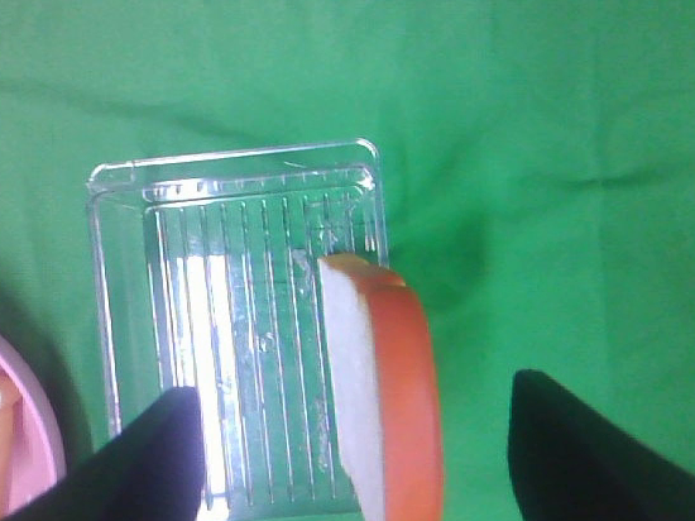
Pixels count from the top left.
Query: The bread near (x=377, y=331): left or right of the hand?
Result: right
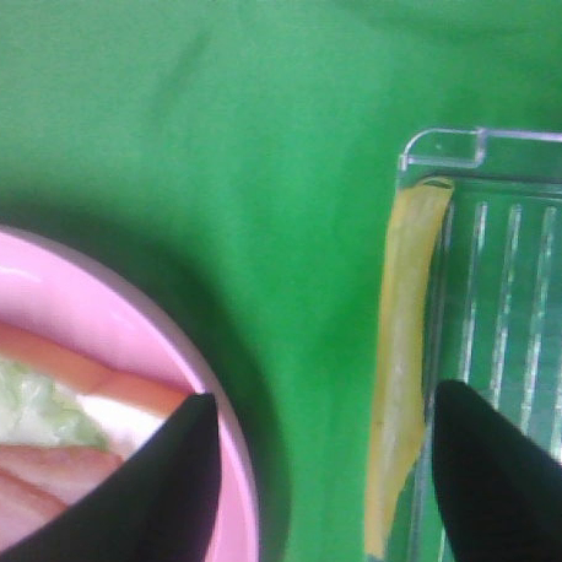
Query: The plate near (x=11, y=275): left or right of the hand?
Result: left
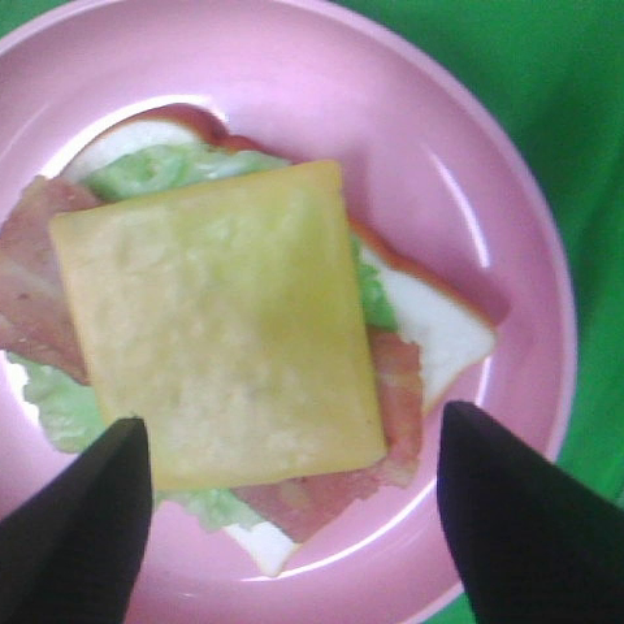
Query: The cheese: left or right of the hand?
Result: left
